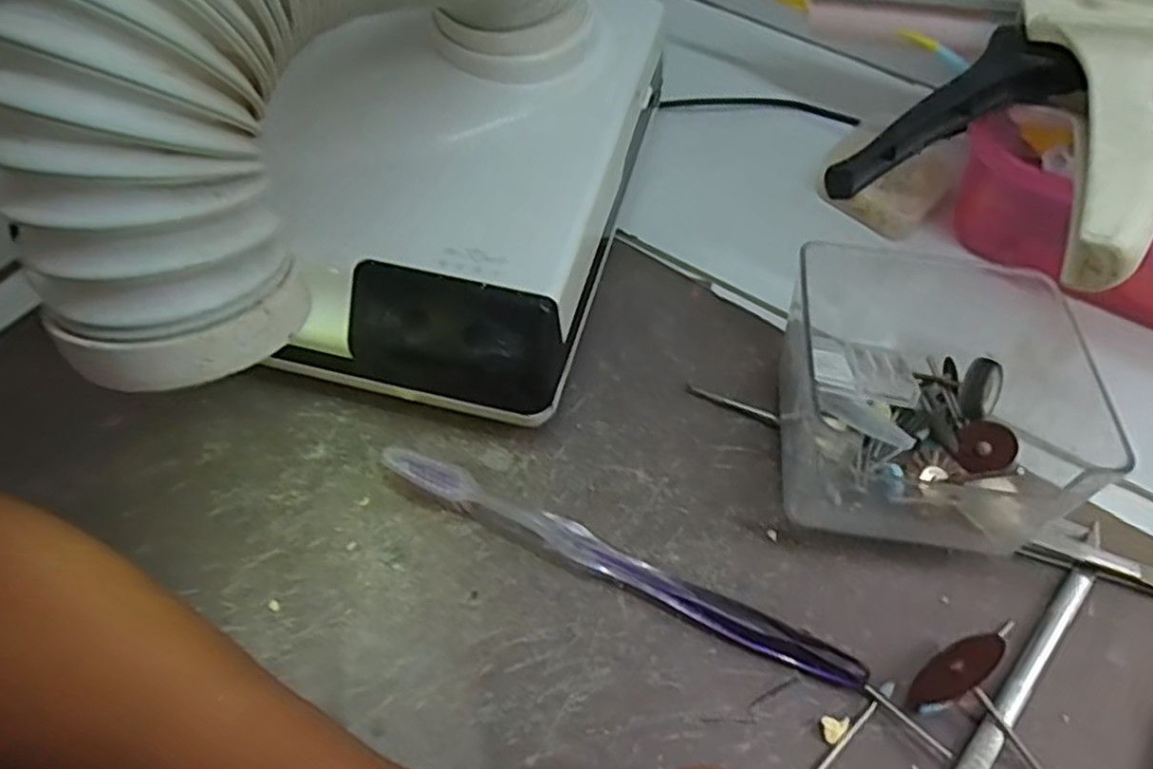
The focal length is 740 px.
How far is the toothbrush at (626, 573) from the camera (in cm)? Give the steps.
Edge pixels: (383, 452), (869, 686)
True size across the line of sight: about 19.6 cm
Apparent size = sqrt((869 - 383)^2 + (686 - 452)^2) = 539 px
Distance from the camera = focal length * true size / apparent size = 740 * 19.6 / 539 = 26.9 cm
